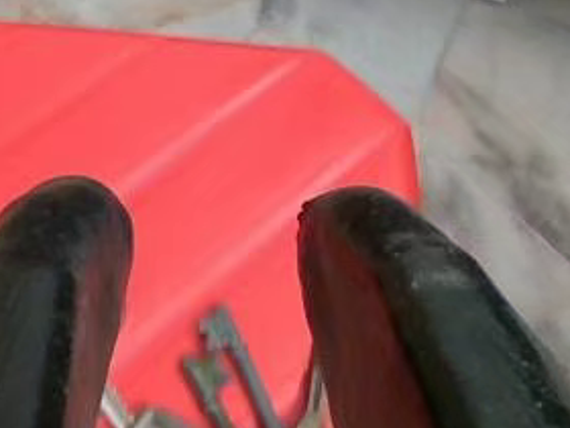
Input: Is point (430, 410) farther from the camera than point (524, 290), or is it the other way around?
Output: point (524, 290)
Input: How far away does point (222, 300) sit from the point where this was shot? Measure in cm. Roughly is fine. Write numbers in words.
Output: twenty-nine centimetres
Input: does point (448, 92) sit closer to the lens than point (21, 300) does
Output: no
